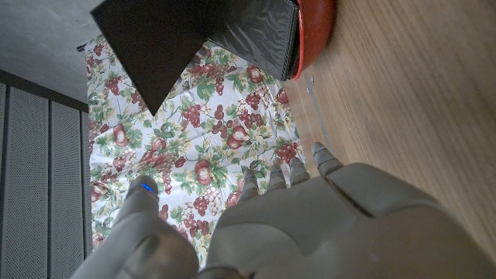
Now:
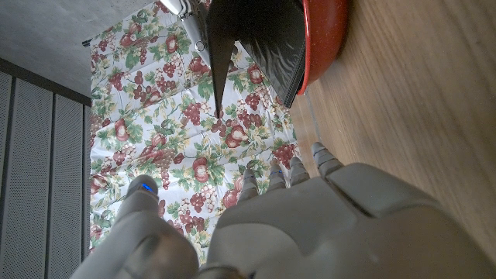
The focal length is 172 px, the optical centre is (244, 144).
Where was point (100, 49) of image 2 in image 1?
[95, 54]
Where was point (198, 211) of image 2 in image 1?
[202, 214]
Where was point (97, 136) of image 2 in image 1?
[95, 142]
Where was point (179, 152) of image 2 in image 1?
[180, 155]
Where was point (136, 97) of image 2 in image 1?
[134, 101]
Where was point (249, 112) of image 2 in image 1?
[249, 112]
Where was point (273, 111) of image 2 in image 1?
[274, 110]
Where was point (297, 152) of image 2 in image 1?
[300, 150]
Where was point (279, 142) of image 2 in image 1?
[281, 141]
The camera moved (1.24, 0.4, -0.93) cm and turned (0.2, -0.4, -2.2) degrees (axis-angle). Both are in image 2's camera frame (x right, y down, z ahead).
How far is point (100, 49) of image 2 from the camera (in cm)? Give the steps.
Same point in image 1: (95, 54)
Lens distortion: small, but non-square pixels can throw off triangulation
Estimated depth ~ 87.9 cm
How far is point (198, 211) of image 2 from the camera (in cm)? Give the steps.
Same point in image 1: (202, 214)
Lens distortion: small, but non-square pixels can throw off triangulation
Estimated depth ~ 64.0 cm
